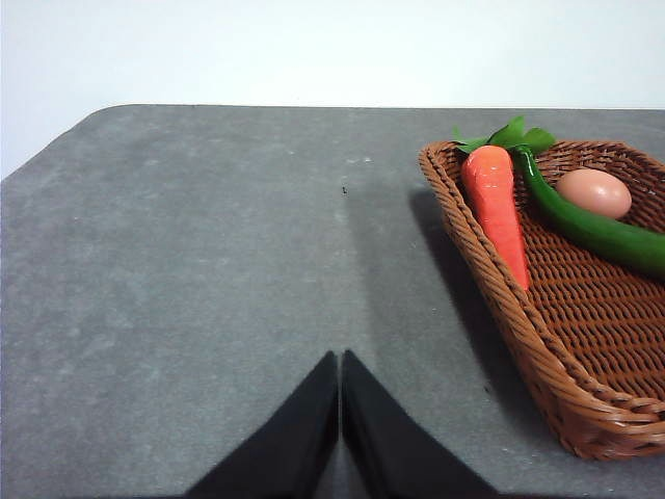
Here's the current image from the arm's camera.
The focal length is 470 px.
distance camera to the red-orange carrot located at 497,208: 34.8 centimeters
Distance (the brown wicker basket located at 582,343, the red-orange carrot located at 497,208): 11.1 centimeters
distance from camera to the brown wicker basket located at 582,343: 28.7 centimeters
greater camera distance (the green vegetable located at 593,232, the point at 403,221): The point at 403,221
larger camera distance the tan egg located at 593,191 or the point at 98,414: The tan egg located at 593,191
